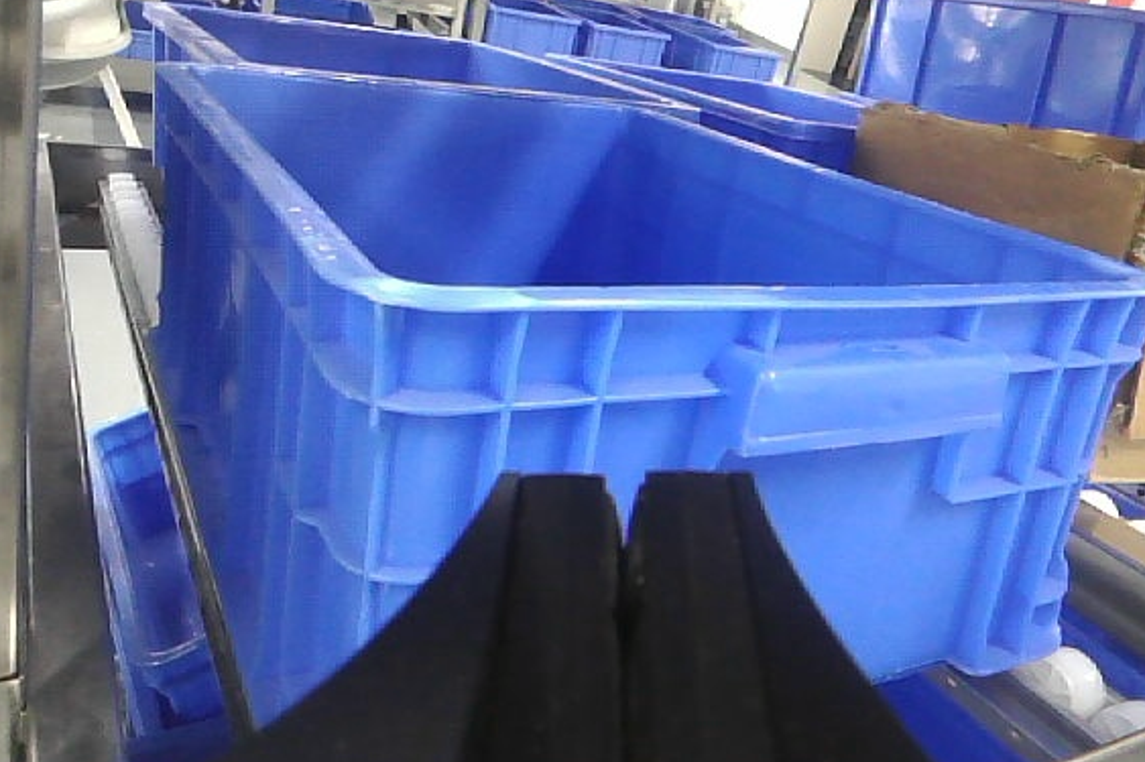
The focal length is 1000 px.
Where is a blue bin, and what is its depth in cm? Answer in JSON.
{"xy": [346, 405], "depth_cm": 25.3}
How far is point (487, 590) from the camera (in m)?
0.089
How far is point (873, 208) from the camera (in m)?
0.518
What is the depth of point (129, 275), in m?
0.634
